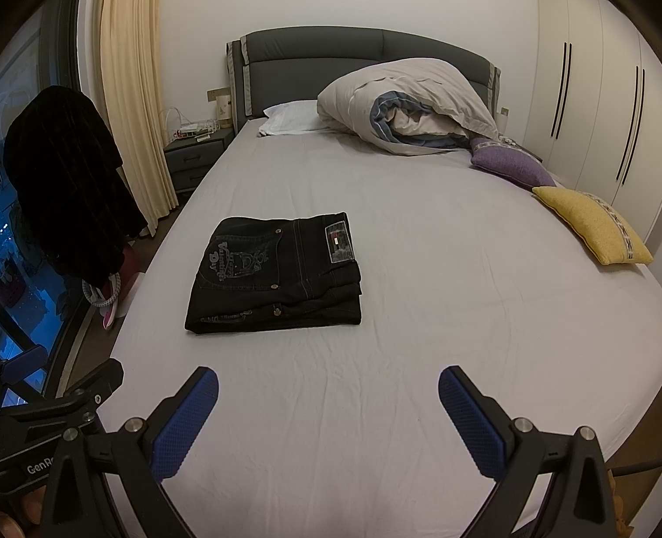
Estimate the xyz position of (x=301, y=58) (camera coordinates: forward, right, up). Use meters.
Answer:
(1.411, -0.185, 1.436)

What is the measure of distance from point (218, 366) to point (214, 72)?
2.093 m

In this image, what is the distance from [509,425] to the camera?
0.214ft

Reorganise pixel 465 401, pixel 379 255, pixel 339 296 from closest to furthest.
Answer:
pixel 465 401 → pixel 339 296 → pixel 379 255

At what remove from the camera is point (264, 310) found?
37.3 centimetres

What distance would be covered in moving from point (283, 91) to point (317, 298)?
1733 mm

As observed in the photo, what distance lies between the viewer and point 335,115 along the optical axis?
107.1 cm

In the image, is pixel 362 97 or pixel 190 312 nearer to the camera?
pixel 190 312

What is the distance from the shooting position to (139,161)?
1.336m

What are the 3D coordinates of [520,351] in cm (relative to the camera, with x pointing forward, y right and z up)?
(34.6, 31.1, -12.8)

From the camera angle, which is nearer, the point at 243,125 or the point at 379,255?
the point at 379,255

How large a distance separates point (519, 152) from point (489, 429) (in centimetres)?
124.3

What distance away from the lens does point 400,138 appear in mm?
990

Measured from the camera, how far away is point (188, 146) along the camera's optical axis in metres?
1.521

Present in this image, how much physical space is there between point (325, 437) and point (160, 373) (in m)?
0.246

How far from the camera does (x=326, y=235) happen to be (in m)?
0.448

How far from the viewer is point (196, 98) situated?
5.191 ft

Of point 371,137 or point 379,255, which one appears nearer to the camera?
point 379,255

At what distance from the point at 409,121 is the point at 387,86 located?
171 millimetres

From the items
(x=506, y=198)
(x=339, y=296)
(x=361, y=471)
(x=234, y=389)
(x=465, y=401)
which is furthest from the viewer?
(x=506, y=198)

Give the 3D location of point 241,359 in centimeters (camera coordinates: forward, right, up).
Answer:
(34.1, -12.2, -12.3)

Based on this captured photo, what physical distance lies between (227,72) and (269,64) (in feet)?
1.173

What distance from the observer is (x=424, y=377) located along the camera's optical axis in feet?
1.071
